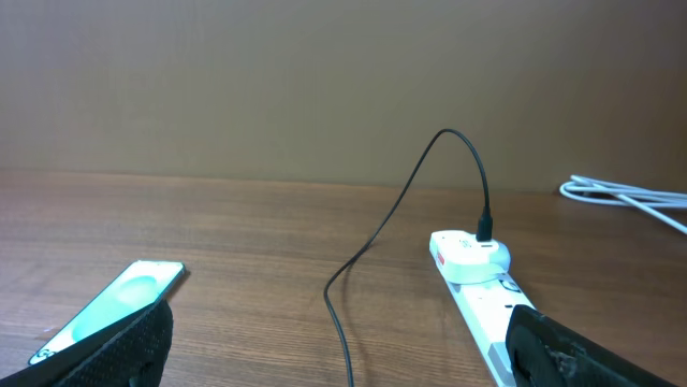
Input: Tell me how far it is between the spot at pixel column 550, row 212 and the spot at pixel column 615, row 263. In centimeters, please. Number only.
Output: 13.5
Input: What's the z-distance of the spot at pixel column 528, row 361 from the camera, in centimeters? Number only.
Output: 8.5
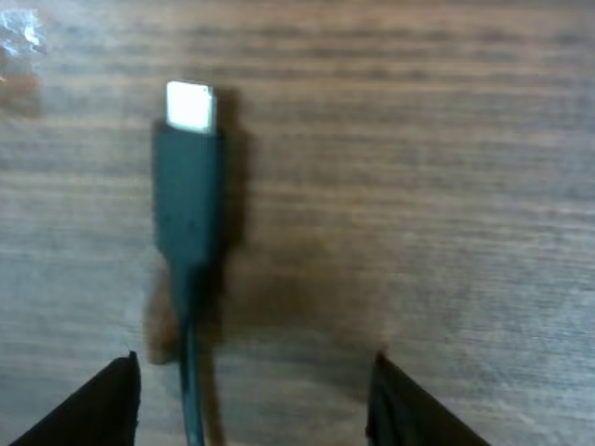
Input: Tell me how far it is between the spot at pixel column 99, row 217 and the spot at pixel column 166, row 378. In centimeters, please. Number only.
Output: 4.0
Input: What's the z-distance of the spot at pixel column 236, row 159 from the camera, in centimeters? Number only.
Output: 8.1
